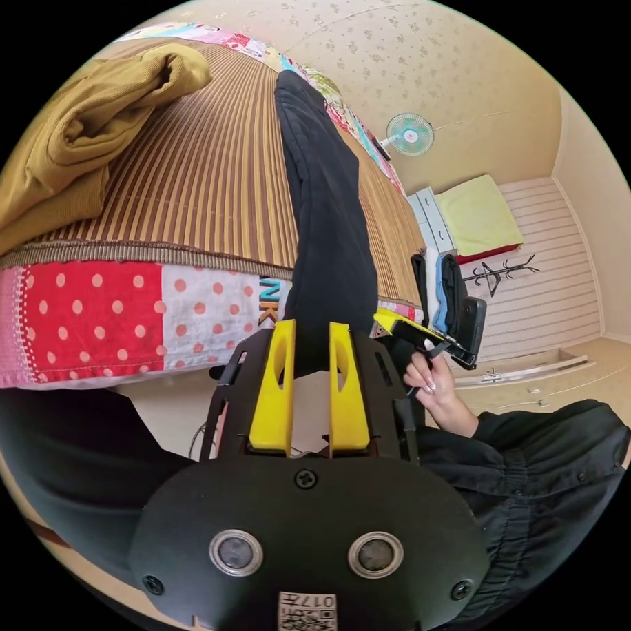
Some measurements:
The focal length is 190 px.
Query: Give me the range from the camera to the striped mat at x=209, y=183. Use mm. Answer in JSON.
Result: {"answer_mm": 232}
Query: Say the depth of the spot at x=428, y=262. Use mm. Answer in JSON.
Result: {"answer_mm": 1167}
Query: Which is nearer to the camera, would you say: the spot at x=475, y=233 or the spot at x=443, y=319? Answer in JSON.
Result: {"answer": "spot at x=443, y=319"}
